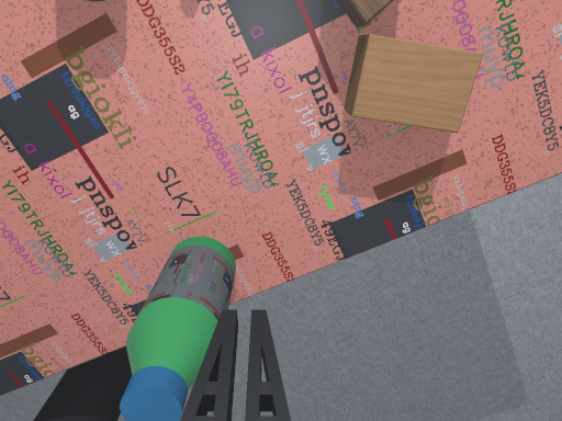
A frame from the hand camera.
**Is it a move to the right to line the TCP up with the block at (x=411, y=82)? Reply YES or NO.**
YES

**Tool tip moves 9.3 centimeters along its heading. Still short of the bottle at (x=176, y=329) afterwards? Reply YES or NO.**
NO

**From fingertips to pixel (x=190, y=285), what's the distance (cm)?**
12.6 centimeters

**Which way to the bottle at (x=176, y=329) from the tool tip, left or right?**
Left

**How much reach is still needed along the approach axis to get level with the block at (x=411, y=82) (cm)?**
14.9 centimeters

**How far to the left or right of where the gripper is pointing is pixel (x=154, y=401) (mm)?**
Left by 49 millimeters

